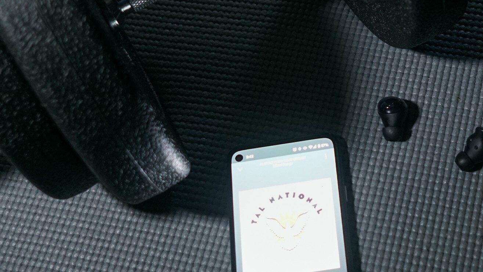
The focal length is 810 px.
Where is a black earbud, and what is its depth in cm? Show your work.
Position in the image: (393, 118)
Endpoints: (390, 95), (396, 140)
Span in the image = √((396 - 390)² + (140 - 95)²) = 45 px
Real span ≈ 2.6 cm
Depth = focal length · real span / span in the image = 810 · 2.6 / 45 = 46.8 cm
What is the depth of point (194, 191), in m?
0.480
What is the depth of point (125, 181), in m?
0.378
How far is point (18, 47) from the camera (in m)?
0.338
